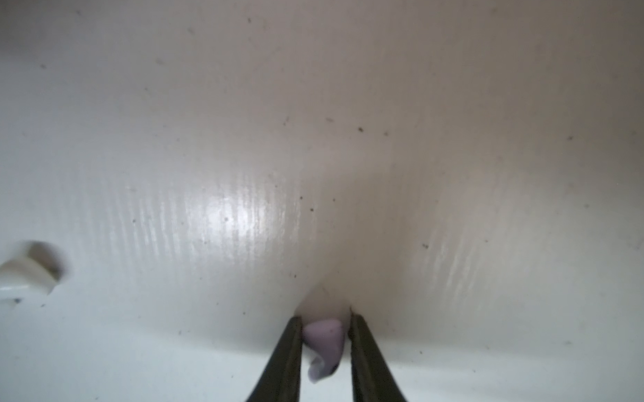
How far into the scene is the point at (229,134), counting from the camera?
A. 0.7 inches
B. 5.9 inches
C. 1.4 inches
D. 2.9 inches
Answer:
D
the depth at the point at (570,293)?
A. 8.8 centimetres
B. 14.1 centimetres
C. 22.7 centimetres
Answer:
A
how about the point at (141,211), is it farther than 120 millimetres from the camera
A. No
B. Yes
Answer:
A
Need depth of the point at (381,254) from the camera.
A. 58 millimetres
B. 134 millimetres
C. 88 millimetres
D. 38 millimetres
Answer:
C
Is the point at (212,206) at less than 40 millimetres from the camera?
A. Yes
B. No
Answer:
B
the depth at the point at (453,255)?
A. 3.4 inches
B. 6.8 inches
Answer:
A
